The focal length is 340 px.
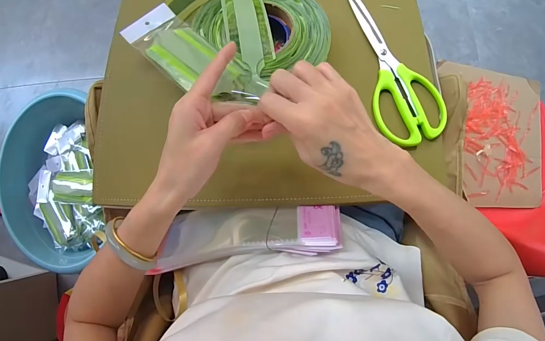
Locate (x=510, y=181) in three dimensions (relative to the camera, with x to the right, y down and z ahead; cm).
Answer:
(48.6, 3.1, 56.7)

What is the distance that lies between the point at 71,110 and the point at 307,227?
581 millimetres

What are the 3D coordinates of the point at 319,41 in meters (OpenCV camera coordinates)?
(0.052, -0.145, 0.358)

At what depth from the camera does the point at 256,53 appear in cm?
34.4

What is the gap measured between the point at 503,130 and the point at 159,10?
2.179 feet

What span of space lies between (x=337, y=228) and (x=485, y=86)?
48.6 cm

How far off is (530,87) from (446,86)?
1.205ft

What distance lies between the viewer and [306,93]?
10.17 inches

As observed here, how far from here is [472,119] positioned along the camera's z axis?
1.869 ft

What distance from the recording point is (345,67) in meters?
0.408

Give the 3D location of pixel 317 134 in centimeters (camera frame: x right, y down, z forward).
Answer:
(3.4, -2.8, 25.3)

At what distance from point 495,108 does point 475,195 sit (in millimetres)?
185

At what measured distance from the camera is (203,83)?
0.896 feet

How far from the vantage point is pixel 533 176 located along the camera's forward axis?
563 millimetres

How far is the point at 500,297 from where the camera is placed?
25.0 cm

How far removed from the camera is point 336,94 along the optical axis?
0.263 metres

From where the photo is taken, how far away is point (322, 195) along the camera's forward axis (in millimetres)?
383
